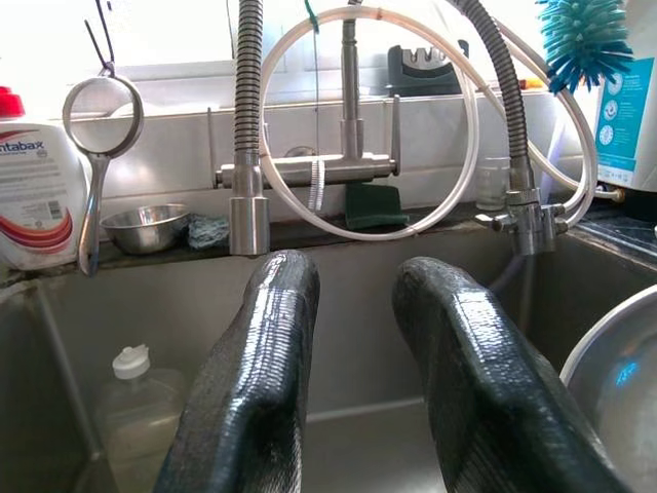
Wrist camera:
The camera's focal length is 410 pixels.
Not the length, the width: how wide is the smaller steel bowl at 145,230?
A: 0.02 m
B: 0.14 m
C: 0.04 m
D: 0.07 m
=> D: 0.07 m
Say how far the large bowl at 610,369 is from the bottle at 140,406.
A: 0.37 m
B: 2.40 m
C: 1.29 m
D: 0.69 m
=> A: 0.37 m
